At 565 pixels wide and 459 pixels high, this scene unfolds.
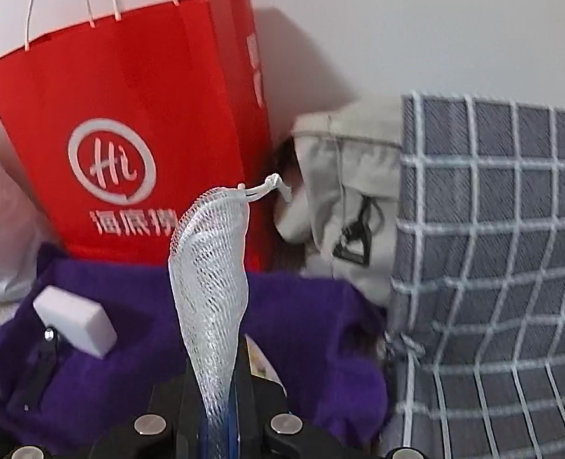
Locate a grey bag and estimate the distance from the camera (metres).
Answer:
(337, 171), 0.313 metres

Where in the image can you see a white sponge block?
[77, 323]

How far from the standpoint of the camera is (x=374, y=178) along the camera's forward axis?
0.985ft

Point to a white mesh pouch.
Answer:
[210,298]

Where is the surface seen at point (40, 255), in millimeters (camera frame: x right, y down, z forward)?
(-280, 29, 393)

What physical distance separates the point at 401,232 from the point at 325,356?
0.392 feet

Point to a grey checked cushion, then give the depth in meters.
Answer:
(522,273), 0.258 meters

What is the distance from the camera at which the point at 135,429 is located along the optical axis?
7.3cm

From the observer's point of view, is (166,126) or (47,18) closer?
(166,126)

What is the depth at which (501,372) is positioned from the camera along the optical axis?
11.27 inches

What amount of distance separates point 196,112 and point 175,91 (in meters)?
0.02

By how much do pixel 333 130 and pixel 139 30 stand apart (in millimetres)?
160

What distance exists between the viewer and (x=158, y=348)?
0.34 metres

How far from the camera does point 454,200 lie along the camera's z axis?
0.786ft

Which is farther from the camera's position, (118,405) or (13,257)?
(13,257)

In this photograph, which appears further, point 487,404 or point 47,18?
point 47,18

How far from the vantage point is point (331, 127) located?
29.1cm

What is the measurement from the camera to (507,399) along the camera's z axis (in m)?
0.26

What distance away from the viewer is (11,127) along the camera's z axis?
11.59 inches

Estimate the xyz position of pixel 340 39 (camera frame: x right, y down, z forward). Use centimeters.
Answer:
(6.2, -18.2, 34.7)

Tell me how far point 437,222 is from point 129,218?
0.868 feet
